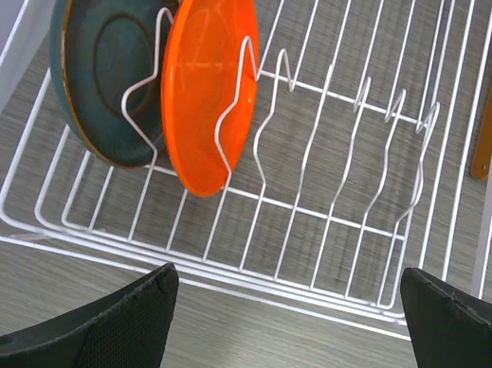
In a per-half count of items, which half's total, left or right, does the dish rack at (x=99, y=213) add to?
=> left
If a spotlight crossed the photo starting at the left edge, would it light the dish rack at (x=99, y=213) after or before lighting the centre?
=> before
